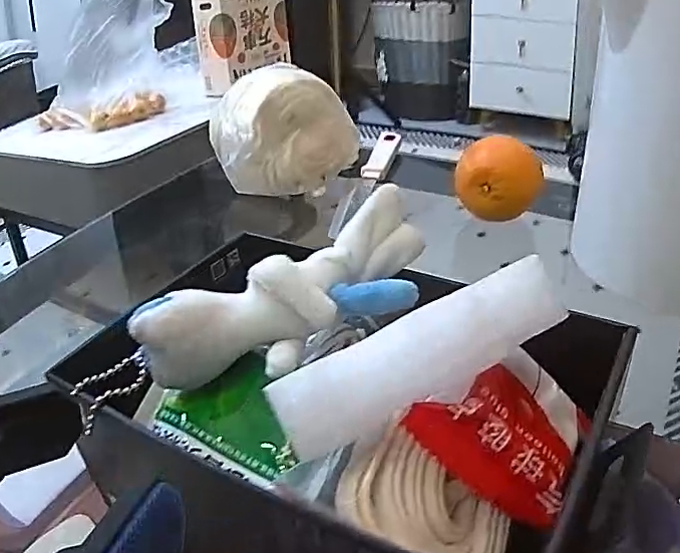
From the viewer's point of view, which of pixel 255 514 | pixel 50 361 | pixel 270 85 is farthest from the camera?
pixel 270 85

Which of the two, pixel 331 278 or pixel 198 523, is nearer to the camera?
pixel 198 523

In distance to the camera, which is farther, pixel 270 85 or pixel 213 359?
pixel 270 85

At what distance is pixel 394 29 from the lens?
2045 mm

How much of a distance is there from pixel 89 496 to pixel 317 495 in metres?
0.14

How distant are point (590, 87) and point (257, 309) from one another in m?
1.82

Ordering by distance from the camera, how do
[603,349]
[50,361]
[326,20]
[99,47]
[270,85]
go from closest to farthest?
[603,349], [50,361], [270,85], [99,47], [326,20]

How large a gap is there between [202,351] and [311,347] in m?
0.04

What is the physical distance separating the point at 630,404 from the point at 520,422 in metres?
0.13

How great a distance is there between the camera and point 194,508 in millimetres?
178

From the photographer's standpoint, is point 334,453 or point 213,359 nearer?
point 334,453

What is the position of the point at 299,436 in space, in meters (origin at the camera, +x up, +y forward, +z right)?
(-0.042, 0.160, -0.011)

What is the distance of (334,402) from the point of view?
0.529 ft

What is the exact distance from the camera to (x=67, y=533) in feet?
0.74

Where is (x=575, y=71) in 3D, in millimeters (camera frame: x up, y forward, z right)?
(648, 1740, 709)

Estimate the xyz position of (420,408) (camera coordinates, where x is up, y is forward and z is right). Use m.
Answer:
(-0.036, 0.164, 0.022)

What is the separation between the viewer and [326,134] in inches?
20.31

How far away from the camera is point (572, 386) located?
217mm

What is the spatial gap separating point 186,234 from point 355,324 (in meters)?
0.28

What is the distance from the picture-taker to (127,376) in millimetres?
228

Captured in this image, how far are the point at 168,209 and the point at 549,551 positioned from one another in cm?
45.5

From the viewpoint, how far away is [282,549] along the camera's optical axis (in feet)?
0.52

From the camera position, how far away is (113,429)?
184mm
